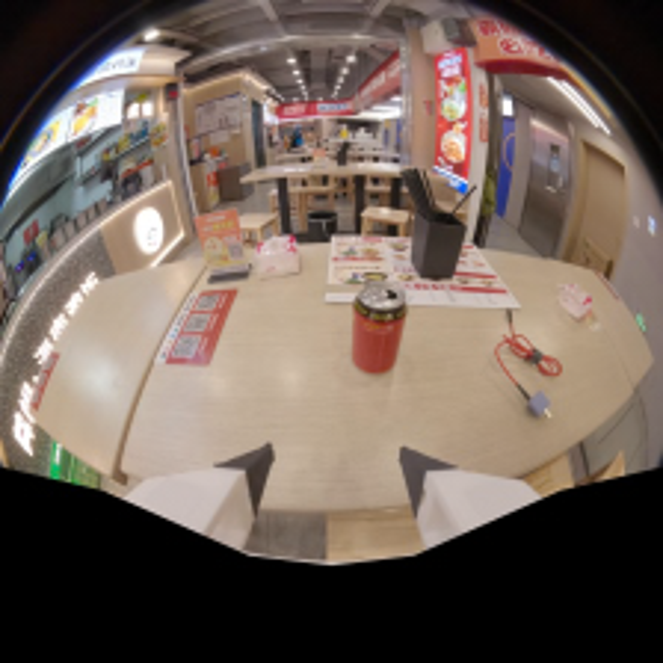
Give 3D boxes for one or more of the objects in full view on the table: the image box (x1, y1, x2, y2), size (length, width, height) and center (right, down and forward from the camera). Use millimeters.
- red soda can: [352, 281, 405, 373], [60, 51, 113], [56, 5, 322] mm

